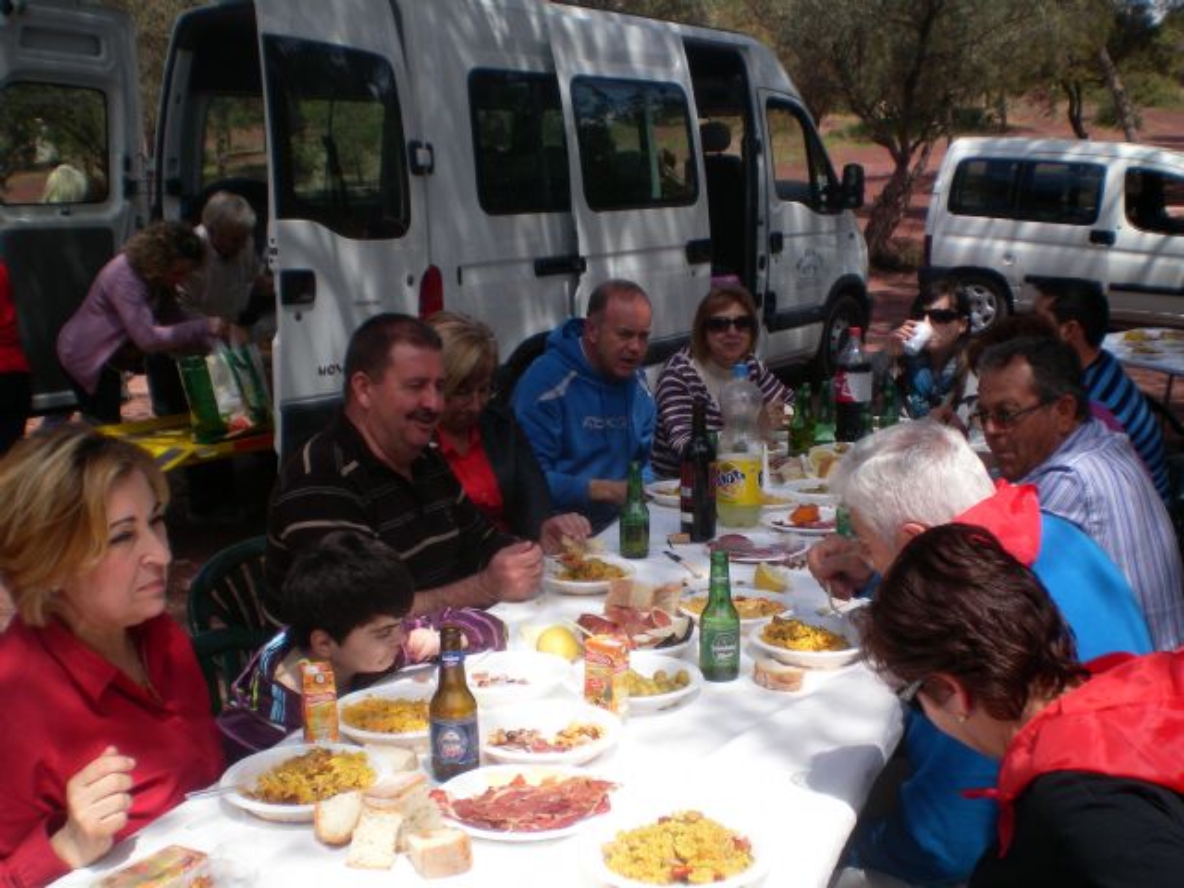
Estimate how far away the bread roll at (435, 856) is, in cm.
183.2
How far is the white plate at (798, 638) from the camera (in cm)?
268.9
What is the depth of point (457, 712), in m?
2.13
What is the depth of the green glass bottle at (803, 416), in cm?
509.0
